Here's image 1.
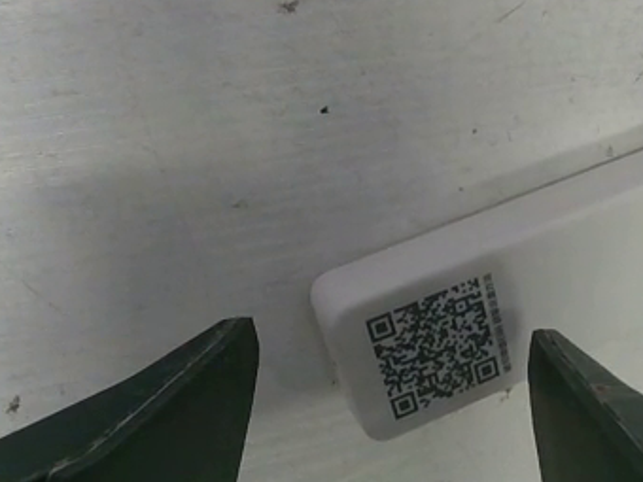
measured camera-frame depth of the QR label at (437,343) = 0.154 m
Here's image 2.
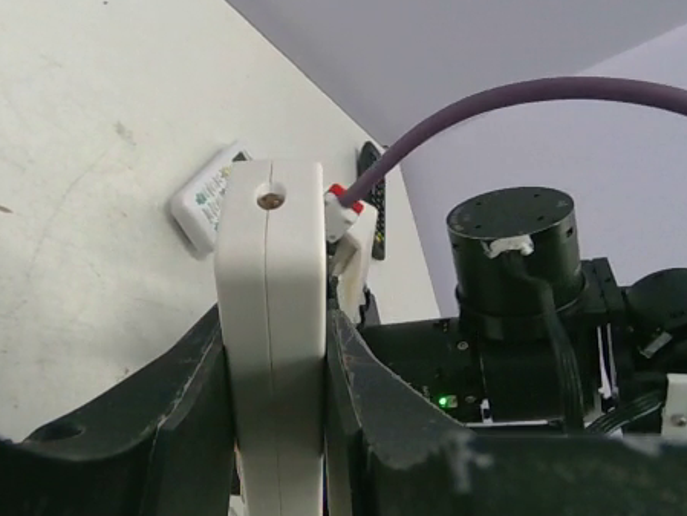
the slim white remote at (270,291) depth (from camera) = 0.106 m
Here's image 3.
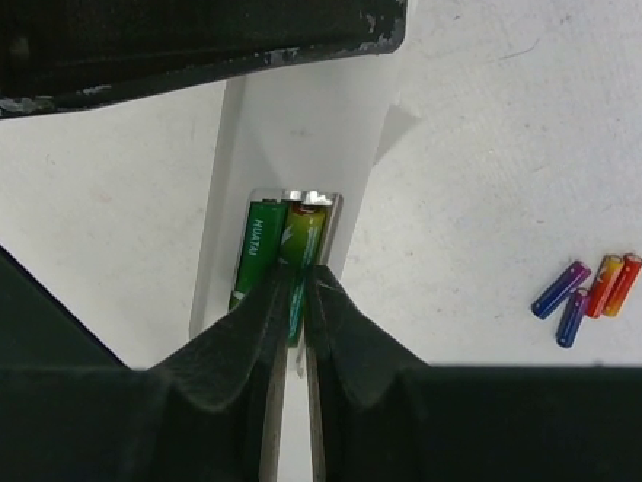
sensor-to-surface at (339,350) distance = 0.089 m
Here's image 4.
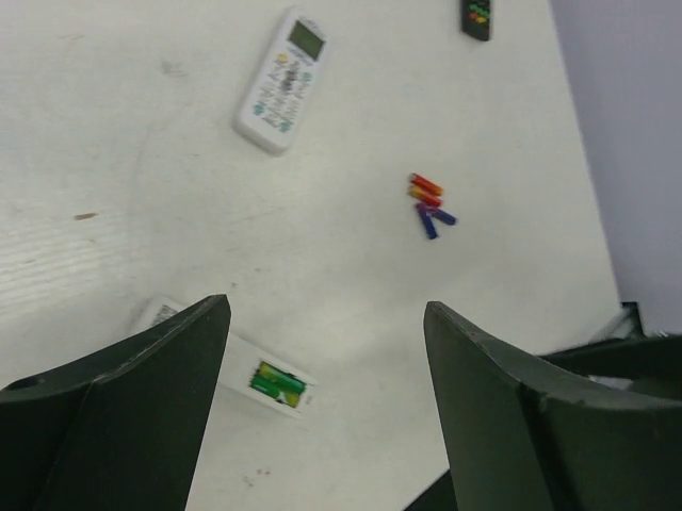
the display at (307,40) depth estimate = 0.363 m
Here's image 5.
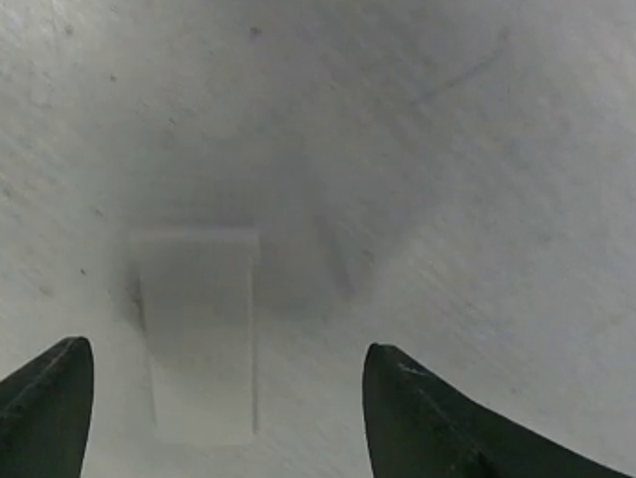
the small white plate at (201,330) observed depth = 0.164 m
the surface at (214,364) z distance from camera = 0.170 m
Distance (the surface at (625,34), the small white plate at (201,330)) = 0.103 m
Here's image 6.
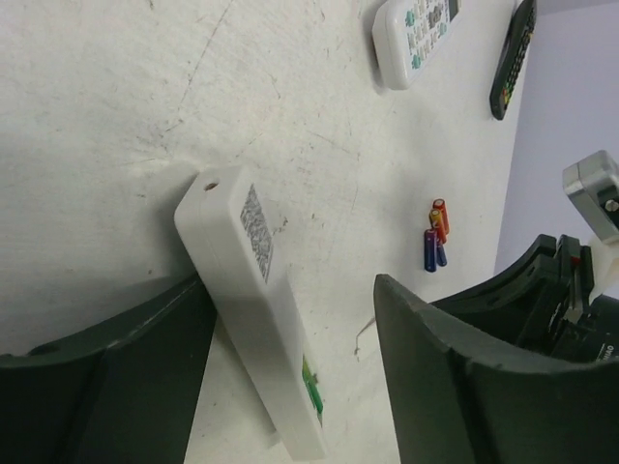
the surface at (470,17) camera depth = 0.381 m
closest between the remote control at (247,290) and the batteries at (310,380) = The remote control
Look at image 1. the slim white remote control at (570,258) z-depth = 0.155 m
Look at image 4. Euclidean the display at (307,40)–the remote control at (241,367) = 0.280 m
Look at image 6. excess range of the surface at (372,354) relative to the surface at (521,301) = 0.062 m
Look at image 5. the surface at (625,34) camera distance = 0.131 m
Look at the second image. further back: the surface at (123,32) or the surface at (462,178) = The surface at (462,178)
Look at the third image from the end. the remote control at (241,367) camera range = 0.313 m
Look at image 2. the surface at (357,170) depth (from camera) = 0.828 m
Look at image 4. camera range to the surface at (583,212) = 0.660 m
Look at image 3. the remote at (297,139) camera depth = 0.128 m
